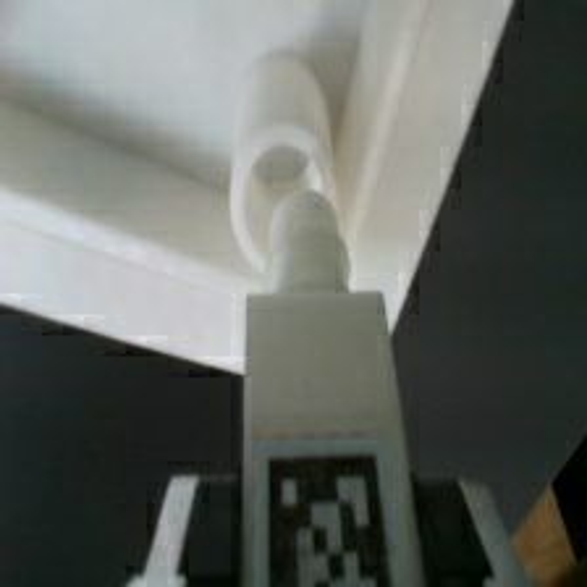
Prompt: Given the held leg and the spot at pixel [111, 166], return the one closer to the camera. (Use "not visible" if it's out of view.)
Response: The held leg is closer to the camera.

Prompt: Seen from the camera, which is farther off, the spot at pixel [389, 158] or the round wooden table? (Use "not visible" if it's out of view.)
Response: not visible

